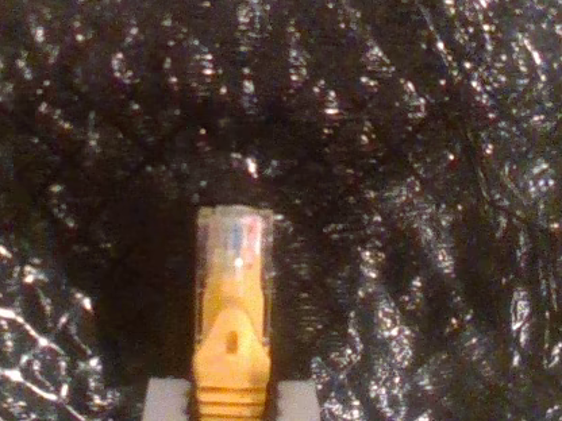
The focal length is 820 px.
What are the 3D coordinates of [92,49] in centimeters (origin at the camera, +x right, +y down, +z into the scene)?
(-2.7, -2.3, 11.7)

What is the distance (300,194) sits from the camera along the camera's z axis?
133 mm

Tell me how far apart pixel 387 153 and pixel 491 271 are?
0.104 ft

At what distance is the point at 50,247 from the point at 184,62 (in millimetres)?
36

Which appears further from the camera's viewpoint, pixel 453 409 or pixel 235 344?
pixel 453 409

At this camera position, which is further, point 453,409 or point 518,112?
point 453,409

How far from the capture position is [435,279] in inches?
5.73

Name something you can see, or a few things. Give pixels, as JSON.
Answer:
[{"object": "small clear plastic plug", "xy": [233, 244]}]

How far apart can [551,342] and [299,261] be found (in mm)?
54

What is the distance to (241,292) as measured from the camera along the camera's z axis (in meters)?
0.123

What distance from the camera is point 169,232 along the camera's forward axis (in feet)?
0.429

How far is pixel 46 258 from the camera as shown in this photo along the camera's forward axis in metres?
0.128

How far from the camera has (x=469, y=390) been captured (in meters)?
0.158

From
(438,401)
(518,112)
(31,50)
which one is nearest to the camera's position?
(31,50)

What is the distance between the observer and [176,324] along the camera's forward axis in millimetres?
138

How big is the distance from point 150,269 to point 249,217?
18 millimetres

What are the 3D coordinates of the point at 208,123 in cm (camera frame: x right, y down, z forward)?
(-1.1, -1.3, 12.5)

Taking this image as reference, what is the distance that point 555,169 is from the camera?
14.1 cm
